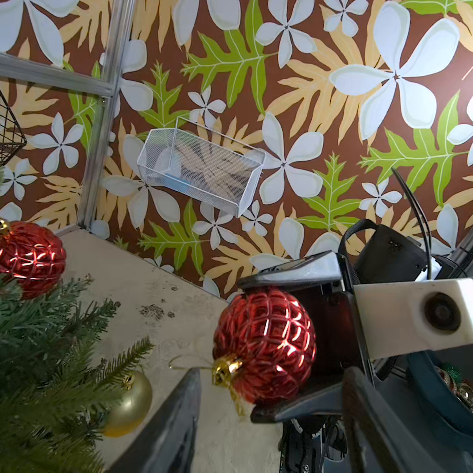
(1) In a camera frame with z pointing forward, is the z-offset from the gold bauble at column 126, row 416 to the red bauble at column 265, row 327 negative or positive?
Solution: Negative
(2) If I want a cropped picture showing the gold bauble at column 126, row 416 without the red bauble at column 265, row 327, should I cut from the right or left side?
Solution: Right
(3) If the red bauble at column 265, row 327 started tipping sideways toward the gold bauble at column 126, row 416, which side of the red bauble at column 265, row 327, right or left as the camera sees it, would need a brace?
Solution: Left
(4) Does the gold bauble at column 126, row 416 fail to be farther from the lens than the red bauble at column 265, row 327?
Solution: No
